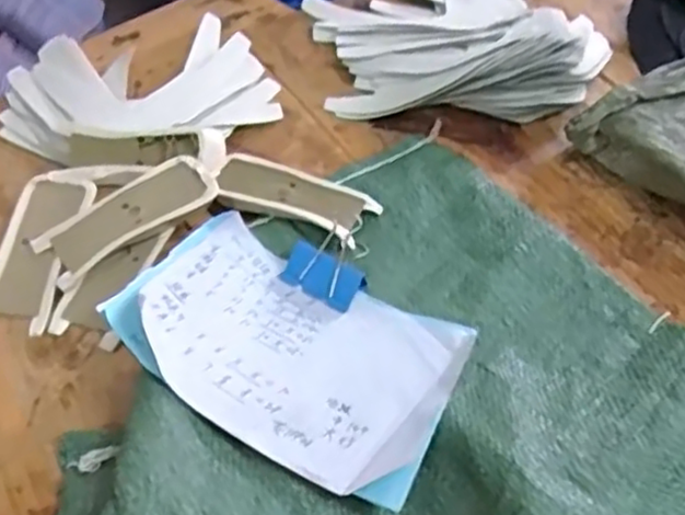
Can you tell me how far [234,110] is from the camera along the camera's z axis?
1.977 feet

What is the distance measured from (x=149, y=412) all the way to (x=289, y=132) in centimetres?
28.7

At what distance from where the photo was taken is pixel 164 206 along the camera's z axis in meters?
0.49

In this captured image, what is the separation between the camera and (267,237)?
0.50m

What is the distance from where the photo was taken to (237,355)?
42.7 cm

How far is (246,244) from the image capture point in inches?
19.24

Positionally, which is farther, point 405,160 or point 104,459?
point 405,160

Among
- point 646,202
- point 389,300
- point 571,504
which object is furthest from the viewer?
point 646,202

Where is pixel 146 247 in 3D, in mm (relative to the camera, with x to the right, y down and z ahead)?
(-129, -7, 486)

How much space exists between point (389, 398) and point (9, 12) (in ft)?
4.94

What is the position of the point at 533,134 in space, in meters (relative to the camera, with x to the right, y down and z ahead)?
(0.153, -0.099, 0.601)

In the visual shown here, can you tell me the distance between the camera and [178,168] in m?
0.51

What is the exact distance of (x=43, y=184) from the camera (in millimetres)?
519

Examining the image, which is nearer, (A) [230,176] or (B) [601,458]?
(B) [601,458]

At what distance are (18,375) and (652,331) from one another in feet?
1.26

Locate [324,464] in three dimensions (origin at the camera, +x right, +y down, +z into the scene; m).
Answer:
(-0.009, 0.107, 0.384)

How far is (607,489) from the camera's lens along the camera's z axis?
36.9 centimetres

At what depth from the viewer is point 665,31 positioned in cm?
67.7

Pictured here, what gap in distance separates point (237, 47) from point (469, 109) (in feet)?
0.66

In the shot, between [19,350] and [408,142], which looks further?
[408,142]

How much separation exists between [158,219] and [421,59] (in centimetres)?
27.8

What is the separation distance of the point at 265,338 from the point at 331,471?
0.10m

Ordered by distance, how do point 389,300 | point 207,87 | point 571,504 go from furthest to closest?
point 207,87 > point 389,300 > point 571,504
